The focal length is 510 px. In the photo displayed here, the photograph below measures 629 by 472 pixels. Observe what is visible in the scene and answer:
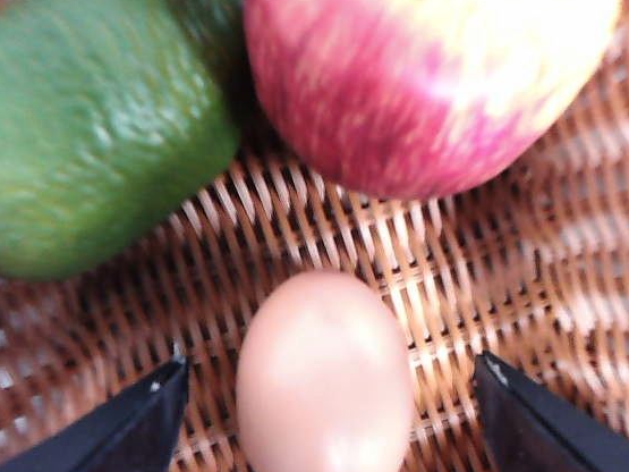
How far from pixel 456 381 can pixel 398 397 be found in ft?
0.142

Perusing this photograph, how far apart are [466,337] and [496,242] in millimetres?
30

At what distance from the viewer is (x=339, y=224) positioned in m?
0.150

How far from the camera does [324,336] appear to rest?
0.113 meters

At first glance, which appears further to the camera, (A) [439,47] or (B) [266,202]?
(B) [266,202]

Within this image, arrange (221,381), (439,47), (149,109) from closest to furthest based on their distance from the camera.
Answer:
(439,47) < (149,109) < (221,381)

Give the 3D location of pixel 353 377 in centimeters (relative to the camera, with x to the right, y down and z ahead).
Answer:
(0.8, 3.1, 11.2)

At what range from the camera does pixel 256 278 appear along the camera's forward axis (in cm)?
15.1

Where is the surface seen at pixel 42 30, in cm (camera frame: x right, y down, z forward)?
(-4.8, -3.7, 9.5)

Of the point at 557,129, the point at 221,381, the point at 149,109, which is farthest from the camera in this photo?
the point at 221,381

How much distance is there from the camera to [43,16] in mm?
95

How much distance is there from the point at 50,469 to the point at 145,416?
0.070 ft

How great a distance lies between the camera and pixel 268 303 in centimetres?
12.4

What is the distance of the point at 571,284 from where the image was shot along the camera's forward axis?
142 millimetres

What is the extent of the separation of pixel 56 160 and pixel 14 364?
2.41 inches

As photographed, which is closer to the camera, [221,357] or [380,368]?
[380,368]

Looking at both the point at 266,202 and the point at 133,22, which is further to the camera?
the point at 266,202

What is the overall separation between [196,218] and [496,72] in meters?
0.096

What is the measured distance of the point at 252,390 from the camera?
0.117m

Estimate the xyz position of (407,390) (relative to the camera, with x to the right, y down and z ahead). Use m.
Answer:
(0.022, 0.037, 0.120)

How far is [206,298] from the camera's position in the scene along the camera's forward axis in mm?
152

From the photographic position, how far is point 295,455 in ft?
0.368

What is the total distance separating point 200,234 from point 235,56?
0.056 meters
